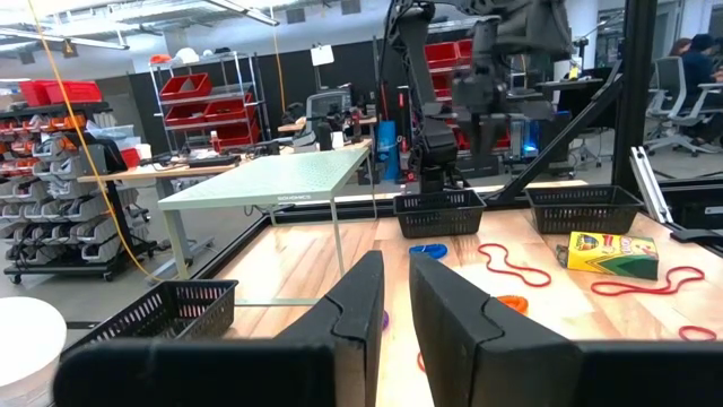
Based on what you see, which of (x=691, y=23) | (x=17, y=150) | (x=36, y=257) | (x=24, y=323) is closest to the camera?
(x=24, y=323)

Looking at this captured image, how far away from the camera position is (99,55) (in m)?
3.891

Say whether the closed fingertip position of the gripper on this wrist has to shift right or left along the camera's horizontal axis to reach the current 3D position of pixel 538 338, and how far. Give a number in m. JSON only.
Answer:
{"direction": "right", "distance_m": 0.017}

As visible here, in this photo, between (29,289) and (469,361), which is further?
(29,289)

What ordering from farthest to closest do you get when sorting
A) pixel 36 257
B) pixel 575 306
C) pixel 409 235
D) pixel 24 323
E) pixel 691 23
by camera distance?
pixel 691 23, pixel 36 257, pixel 409 235, pixel 575 306, pixel 24 323

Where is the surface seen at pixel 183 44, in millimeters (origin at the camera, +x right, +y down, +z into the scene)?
(-2005, -1795, 4017)

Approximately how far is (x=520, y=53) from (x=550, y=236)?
0.964 feet

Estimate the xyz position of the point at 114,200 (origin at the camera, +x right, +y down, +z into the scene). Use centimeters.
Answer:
(-173.8, -4.3, 252.1)

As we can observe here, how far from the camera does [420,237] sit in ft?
2.120

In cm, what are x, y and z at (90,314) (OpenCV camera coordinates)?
(-164.2, 64.8, 217.1)

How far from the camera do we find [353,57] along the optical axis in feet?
13.613

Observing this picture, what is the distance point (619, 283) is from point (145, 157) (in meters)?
2.776

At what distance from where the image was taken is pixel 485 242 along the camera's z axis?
59.7 centimetres

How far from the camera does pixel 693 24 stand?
354.4 centimetres

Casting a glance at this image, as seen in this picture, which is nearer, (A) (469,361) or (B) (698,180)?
(A) (469,361)

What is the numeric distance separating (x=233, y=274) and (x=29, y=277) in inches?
129.98

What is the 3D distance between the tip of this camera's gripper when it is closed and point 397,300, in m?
0.369

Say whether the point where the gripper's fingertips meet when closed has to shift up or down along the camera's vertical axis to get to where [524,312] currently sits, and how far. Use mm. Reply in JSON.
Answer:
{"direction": "down", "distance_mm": 100}

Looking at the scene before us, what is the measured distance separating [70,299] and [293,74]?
304.8cm

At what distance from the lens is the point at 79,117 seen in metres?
2.298

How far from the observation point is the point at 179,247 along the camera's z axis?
491mm

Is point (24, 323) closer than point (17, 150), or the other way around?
point (24, 323)

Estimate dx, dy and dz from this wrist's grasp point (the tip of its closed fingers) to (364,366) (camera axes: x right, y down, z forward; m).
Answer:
(-0.010, 0.007, -0.050)

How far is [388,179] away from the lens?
3.816 metres

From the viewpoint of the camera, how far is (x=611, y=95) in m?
0.649

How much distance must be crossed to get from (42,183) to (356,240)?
298.0 centimetres

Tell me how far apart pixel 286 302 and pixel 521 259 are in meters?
0.338
